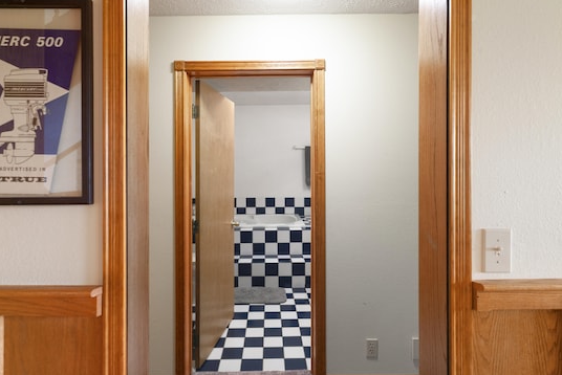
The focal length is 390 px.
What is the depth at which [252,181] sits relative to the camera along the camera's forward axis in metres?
5.39

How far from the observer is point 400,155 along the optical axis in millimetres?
2402

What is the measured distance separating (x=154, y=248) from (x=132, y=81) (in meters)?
1.52

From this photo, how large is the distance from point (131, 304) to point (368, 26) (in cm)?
207

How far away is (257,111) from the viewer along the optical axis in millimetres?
5366

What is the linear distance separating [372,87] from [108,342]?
6.46 feet

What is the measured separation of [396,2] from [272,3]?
0.72 m

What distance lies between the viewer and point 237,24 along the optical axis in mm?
2388

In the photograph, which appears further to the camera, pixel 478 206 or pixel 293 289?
pixel 293 289

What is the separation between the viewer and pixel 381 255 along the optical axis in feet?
7.94

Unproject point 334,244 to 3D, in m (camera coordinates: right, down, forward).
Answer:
(0.33, 0.35, 2.41)

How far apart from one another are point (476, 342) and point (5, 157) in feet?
4.38

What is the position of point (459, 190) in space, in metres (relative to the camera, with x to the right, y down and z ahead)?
(0.47, 0.01, 1.03)

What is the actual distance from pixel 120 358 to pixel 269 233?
142 inches

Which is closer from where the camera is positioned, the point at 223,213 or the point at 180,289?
the point at 180,289

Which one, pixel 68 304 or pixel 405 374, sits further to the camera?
pixel 405 374

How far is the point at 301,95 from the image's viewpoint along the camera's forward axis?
4.99m

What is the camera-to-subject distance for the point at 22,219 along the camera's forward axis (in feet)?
3.41

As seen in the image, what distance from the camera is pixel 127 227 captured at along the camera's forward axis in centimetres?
107

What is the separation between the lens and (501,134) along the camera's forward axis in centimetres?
104

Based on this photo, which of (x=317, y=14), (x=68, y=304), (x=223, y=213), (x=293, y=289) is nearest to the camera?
(x=68, y=304)

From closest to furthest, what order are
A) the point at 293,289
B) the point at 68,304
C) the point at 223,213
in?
the point at 68,304 → the point at 223,213 → the point at 293,289

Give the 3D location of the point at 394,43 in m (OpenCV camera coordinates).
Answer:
(0.70, -0.89, 2.38)
